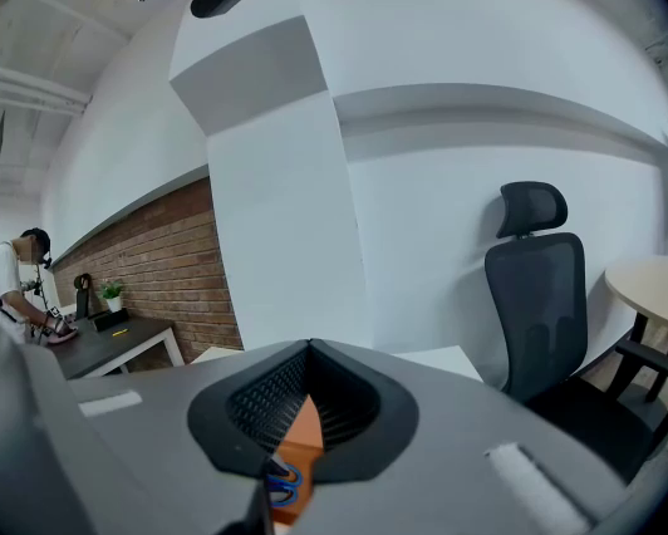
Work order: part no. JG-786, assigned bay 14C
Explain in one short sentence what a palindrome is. A palindrome is a word or phrase that reads the same forwards and backwards.
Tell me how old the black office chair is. Can't tell from the photo.
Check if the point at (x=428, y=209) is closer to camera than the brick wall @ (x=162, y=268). Yes
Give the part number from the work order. JG-786
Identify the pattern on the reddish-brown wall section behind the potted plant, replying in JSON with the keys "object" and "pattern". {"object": "wall section", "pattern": "brick"}
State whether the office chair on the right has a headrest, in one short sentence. Yes, the office chair has a headrest.
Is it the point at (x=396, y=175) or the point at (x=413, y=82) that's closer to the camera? The point at (x=413, y=82)
